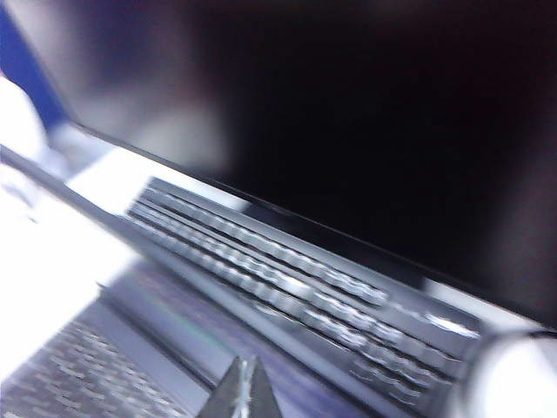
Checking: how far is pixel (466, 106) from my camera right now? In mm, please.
Close to 187 millimetres.
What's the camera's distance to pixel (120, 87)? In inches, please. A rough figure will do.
I'd say 15 inches.
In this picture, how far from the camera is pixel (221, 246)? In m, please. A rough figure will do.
I'd estimate 0.46 metres.
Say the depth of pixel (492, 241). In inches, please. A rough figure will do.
Roughly 9 inches.
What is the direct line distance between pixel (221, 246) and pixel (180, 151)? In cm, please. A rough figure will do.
Around 12 centimetres, point to point.
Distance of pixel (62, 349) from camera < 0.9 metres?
Yes
